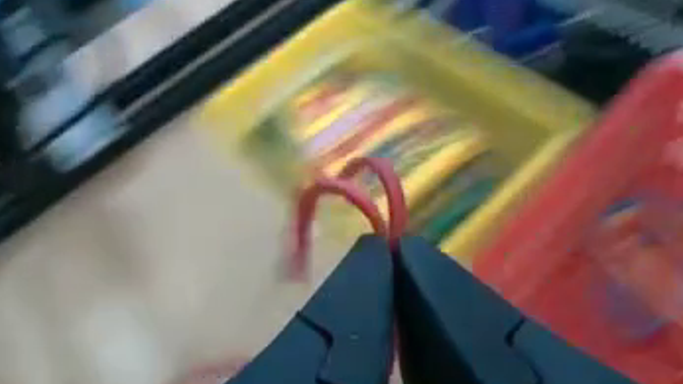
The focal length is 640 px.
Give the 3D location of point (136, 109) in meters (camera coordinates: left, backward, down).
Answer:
(0.198, -0.617, -0.080)

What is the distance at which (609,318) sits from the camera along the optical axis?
0.265 m

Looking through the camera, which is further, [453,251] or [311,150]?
[311,150]

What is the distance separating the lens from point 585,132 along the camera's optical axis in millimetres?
275

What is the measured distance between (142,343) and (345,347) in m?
0.456

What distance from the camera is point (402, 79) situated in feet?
1.148

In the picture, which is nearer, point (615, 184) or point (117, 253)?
point (615, 184)

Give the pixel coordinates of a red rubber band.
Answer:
[355, 195]

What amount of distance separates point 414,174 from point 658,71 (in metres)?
0.117

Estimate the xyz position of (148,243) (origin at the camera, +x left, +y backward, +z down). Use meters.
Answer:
(0.161, -0.540, 0.042)

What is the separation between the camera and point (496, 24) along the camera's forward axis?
14.57 inches

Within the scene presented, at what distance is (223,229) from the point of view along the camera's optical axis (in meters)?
0.530

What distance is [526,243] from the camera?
26.3 cm

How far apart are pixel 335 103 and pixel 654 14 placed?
0.178m

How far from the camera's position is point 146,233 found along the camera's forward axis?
21.49 inches

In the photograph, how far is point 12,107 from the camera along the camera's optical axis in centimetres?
52.1

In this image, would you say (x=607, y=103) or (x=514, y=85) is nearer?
(x=514, y=85)

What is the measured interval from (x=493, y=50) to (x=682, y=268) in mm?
161
